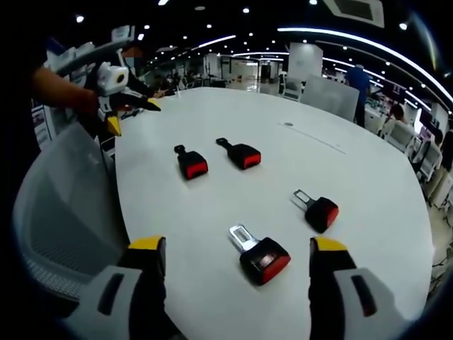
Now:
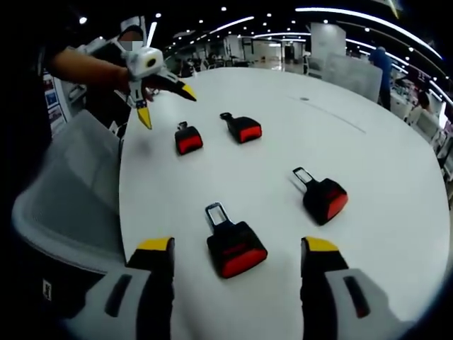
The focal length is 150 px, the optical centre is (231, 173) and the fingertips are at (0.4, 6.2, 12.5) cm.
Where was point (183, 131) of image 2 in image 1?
[186, 156]
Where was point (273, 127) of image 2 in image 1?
[267, 153]
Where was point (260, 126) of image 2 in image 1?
[259, 154]
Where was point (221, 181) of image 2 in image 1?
[234, 204]
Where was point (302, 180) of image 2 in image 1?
[302, 200]
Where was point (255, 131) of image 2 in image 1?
[255, 158]
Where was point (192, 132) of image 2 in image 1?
[197, 157]
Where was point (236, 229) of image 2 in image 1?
[263, 243]
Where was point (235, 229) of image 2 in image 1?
[262, 244]
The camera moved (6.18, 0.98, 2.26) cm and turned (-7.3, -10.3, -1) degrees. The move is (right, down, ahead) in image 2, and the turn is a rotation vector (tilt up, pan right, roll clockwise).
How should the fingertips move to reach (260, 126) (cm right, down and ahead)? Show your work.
Same point in image 1: (259, 154)
Lens distortion: small
Corrected for the turn = (259, 154) rotated by (7.3, 10.3, 1) degrees = (290, 133)
Disparity in x = 290 - 260 = 30 px
Pixels from centre = 290 - 231 = 59 px
Depth = (focal length · move right - pixels from centre · move ahead) / disparity = (150 · 6.18 - 59 · 2.26) / 30 = (927 - 133.34) / 30 = 793.66 / 30 = 26.5 cm
Right of the camera ≈ 5.2 cm
Down from the camera ≈ -8.8 cm
From the fingertips = (right, down, depth) - fingertips = (5.2, -8.8, 26.5) - (0.4, 6.2, 12.5) = (4.8, -15.0, 14.0) cm
Is that point where the fingertips would close? no
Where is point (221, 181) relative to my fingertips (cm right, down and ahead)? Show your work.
Same point in image 1: (234, 204)
Lens distortion: small
Corrected for the turn = (234, 204) rotated by (7.3, 10.3, 1) degrees = (261, 185)
Disparity in x = 261 - 221 = 40 px
Pixels from centre = 261 - 231 = 30 px
Depth = (focal length · move right - pixels from centre · move ahead) / disparity = (150 · 6.18 - 30 · 2.26) / 40 = (927 - 67.8) / 40 = 859.2 / 40 = 21.5 cm
Right of the camera = (x - centre x) · depth / focal length = (221 - 231) · 21.5 / 150 = -1.4 cm
Down from the camera = (y - centre y) · depth / focal length = (181 - 173) · 21.5 / 150 = 1.1 cm
From the fingertips = (right, down, depth) - fingertips = (-1.4, 1.1, 21.5) - (0.4, 6.2, 12.5) = (-1.8, -5.1, 9.0) cm
Is that point where the fingertips would close? no
